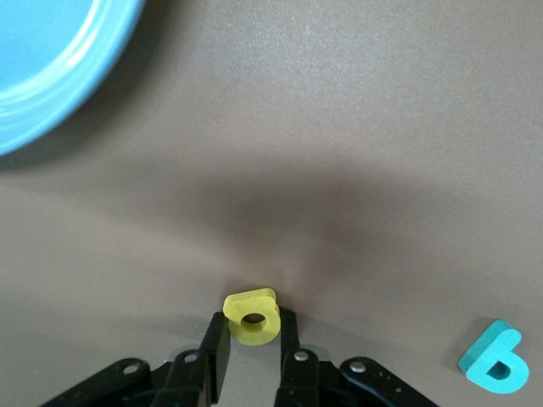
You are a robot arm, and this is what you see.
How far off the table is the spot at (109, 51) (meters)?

roughly 0.026 metres

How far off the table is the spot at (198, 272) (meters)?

roughly 0.000 metres

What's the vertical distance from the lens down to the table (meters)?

roughly 0.137 metres

